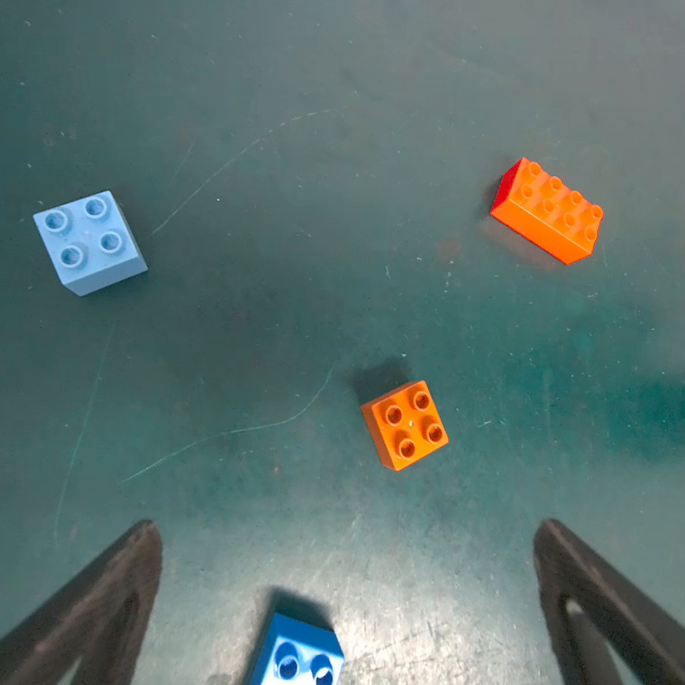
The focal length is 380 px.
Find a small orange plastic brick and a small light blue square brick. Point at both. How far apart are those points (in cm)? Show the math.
Small orange plastic brick: at (540, 208), depth ≈ 23.0 cm
Small light blue square brick: at (83, 229), depth ≈ 16.8 cm
Offset in the image plane ≈ 23.3 cm
Depth offset = 23.0 - 16.8 = 6.2 cm
Straight-line distance = √(offset in the image plane² + depth offset²) = √(23.3² + 6.2²) = 24.1 cm
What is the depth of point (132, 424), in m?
0.173
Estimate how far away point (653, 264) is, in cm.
26.9
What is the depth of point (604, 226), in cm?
26.4
